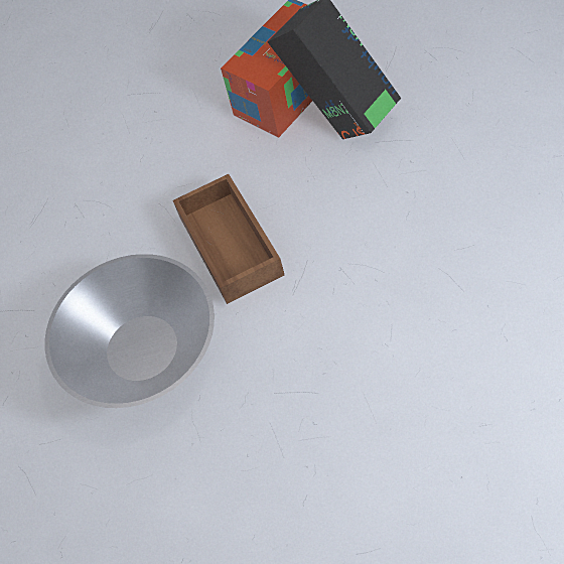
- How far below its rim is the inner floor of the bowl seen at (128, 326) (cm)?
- Approximately 3 cm.
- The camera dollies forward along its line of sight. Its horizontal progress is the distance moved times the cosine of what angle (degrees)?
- Approximately 57 degrees.
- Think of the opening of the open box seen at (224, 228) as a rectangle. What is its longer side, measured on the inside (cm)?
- Approximately 8 cm.
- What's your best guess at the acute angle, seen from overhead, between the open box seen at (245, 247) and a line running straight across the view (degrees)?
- Approximately 64 degrees.
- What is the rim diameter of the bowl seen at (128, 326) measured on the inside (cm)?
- Approximately 11 cm.
